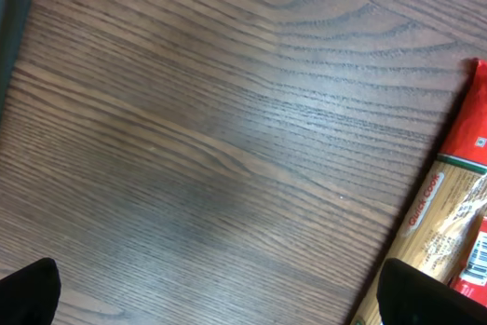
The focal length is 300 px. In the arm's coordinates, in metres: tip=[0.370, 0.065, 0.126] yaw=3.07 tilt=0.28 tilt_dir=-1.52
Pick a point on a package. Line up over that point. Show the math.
Package: at (470, 168)
Spot straight below the gripper: (219, 182)
Offset right in the image: about 0.164 m
Offset up in the image: about 0.017 m
Image right, in the arm's axes = (cos(yaw), sin(yaw)) = (cos(3.07), sin(3.07)) = (-0.997, 0.072)
Image up, in the arm's axes = (-sin(yaw), cos(yaw)) = (-0.072, -0.997)
Move = offset right * image right + offset up * image up = 0.164 * (-0.997, 0.072) + 0.017 * (-0.072, -0.997) = (-0.165, -0.005) m
Goal = tip + move = (0.370, 0.065) + (-0.165, -0.005) = (0.205, 0.060) m
Distance to move = sqrt((-0.165)^2 + (-0.005)^2) = 0.165 m
Lined up before moving (within 0.02 m)? 0.165 >= 0.02, so no
